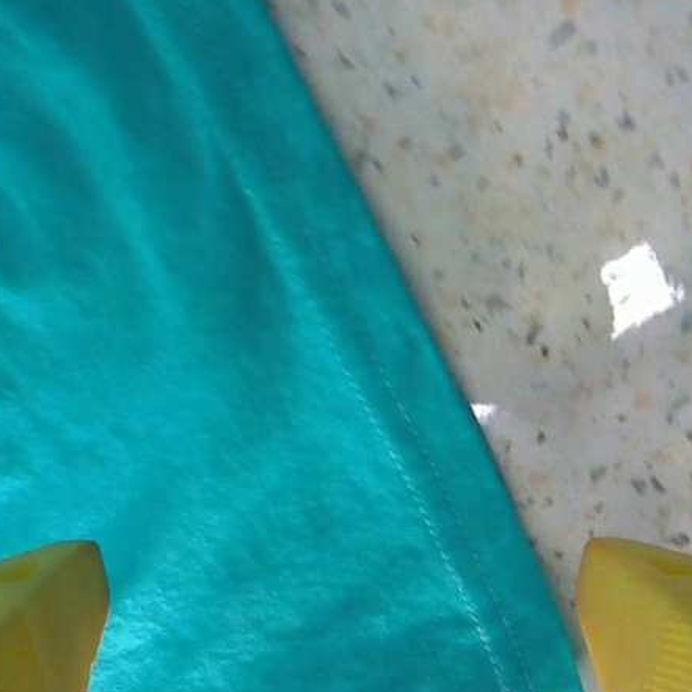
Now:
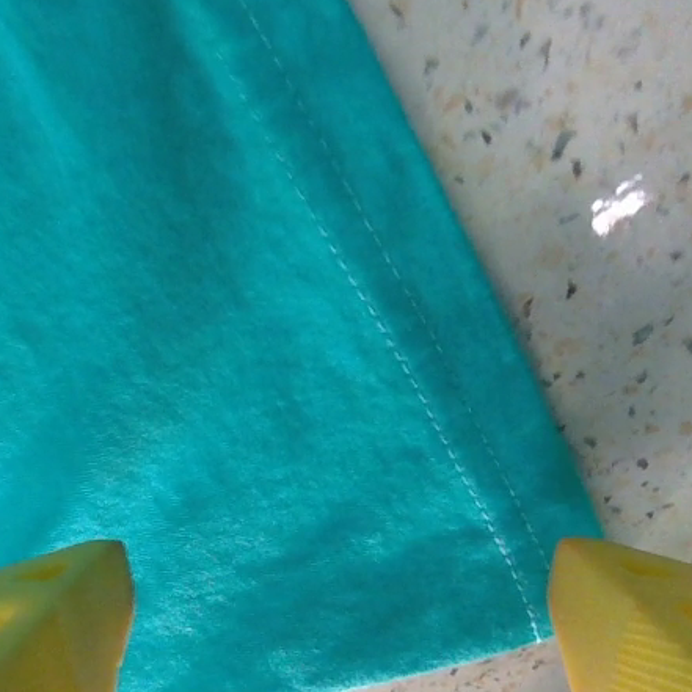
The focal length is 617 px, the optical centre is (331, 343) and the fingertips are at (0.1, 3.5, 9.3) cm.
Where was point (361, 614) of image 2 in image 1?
[365, 682]
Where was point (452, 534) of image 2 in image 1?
[443, 620]
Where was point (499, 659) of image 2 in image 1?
out of view
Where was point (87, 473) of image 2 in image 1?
[156, 546]
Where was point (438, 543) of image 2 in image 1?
[431, 627]
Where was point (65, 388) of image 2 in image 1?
[148, 479]
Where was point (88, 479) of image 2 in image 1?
[157, 551]
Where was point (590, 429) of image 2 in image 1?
[557, 544]
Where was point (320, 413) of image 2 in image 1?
[343, 514]
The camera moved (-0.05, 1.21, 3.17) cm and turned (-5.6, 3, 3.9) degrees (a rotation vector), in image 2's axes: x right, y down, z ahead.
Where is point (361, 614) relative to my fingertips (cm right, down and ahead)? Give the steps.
Same point in image 1: (365, 682)
Lens distortion: small
With the camera's turn undone = (365, 682) rotated by (5.6, -3, -3.9) degrees = (352, 605)
Shift in x = 352 − 361 = -9 px, too small to triangulate
Depth ≈ 12.4 cm
Right of the camera = (x − centre x) × depth / focal length = (361 − 331) × 12.4 / 617 = 0.6 cm
Down from the camera = (y − centre y) × depth / focal length = (614 − 343) × 12.4 / 617 = 5.4 cm
Offset = (right, down, depth) − fingertips = (0.6, 5.4, 12.4) − (0.1, 3.5, 9.3) = (0.5, 1.9, 3.1) cm
Between the fingers? no
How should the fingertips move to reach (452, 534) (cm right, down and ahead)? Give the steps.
Same point in image 1: (443, 620)
Lens distortion: small
With the camera's turn undone = (443, 620) rotated by (5.6, -3, -3.9) degrees = (422, 542)
Shift in x = 422 − 452 = -30 px
Pixels from centre = 422 − 331 = 91 px
Depth = (focal length × move right − pixels from centre × move ahead) / shift = (617 × (-0.05) − 91 × 3.17) / (-30) = (-30.85 − 288.47) / (-30) = -319.32 / (-30) = 10.6 cm
Right of the camera = (x − centre x) × depth / focal length = (452 − 331) × 10.6 / 617 = 2.1 cm
Down from the camera = (y − centre y) × depth / focal length = (534 − 343) × 10.6 / 617 = 3.3 cm
Offset = (right, down, depth) − fingertips = (2.1, 3.3, 10.6) − (0.1, 3.5, 9.3) = (2.0, -0.2, 1.3) cm
Between the fingers? maybe
